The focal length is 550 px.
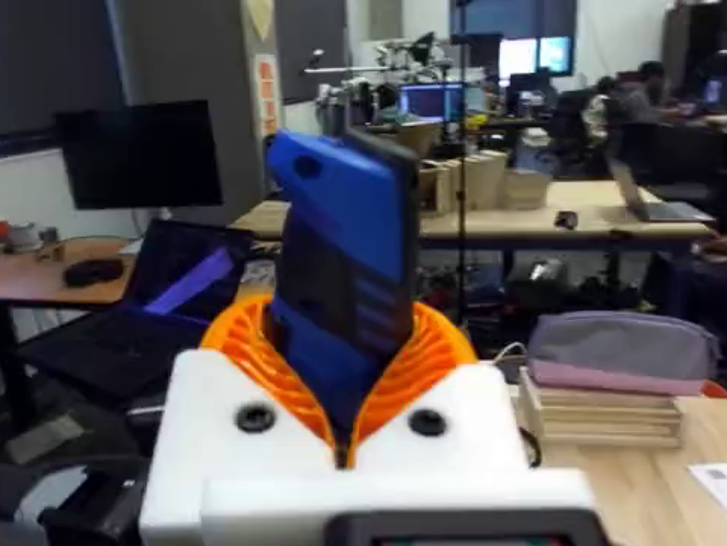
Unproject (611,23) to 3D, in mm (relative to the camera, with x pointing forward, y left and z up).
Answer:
(5714, -2493, 2524)

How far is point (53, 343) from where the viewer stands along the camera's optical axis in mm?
955

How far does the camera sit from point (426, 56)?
4.914 m

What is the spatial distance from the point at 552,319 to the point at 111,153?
1.506 metres

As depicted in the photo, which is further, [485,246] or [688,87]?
[688,87]

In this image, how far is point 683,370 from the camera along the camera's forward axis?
2.393 feet

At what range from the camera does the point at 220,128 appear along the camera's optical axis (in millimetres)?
2698

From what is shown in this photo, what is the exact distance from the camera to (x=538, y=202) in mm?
2206

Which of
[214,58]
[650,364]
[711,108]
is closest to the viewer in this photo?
[650,364]

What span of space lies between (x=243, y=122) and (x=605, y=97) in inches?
142.51

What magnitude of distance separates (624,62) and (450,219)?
4838 millimetres

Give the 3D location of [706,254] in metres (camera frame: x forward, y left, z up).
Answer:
(2.026, -1.205, 0.068)

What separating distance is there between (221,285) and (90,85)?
1852 mm

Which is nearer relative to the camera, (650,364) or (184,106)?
(650,364)

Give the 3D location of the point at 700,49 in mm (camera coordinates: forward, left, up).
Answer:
(5198, -3057, 2039)

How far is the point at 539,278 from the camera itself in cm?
236.4

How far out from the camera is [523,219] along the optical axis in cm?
205.1

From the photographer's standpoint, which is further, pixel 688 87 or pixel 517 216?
pixel 688 87

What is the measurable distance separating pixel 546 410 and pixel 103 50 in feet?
8.510

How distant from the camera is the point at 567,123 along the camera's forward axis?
16.348 ft

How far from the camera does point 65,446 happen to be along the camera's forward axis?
1810 millimetres

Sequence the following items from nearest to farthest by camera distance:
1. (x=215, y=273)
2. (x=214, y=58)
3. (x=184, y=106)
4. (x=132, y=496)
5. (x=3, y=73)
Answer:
(x=132, y=496), (x=215, y=273), (x=184, y=106), (x=3, y=73), (x=214, y=58)

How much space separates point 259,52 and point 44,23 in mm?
941
